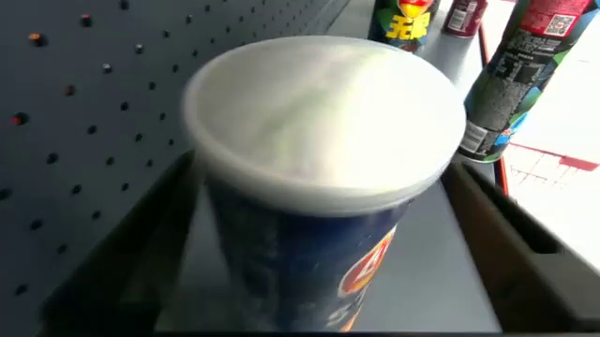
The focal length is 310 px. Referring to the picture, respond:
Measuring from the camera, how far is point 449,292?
259 millimetres

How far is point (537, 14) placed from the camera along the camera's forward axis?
10.02 inches

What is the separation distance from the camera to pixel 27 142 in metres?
0.147

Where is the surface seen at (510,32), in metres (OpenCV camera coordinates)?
(0.187, -0.130, 0.274)

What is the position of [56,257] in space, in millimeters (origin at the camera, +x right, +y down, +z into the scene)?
(-138, 45, 175)

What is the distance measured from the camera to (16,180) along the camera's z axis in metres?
0.146

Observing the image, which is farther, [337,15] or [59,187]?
[337,15]

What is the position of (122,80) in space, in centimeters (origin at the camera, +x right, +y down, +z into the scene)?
(-11.0, -6.0, 19.1)

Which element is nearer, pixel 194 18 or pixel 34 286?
pixel 34 286

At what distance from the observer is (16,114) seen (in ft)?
0.461

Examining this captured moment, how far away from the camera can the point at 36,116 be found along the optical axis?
148 millimetres

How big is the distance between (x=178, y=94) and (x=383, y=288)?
23.2cm

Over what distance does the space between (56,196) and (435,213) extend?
1.014ft

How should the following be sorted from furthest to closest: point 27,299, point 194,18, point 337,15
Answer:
1. point 337,15
2. point 194,18
3. point 27,299

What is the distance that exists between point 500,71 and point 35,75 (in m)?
0.352

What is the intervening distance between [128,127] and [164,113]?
0.036 meters

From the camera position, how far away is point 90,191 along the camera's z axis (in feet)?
0.612

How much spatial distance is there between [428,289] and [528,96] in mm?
209

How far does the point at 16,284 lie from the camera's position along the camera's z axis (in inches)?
6.19

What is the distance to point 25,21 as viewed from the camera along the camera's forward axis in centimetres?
13.6

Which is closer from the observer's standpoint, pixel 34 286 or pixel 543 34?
pixel 34 286

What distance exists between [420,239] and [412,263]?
0.029m

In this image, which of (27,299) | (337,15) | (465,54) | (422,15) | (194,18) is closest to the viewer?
(27,299)
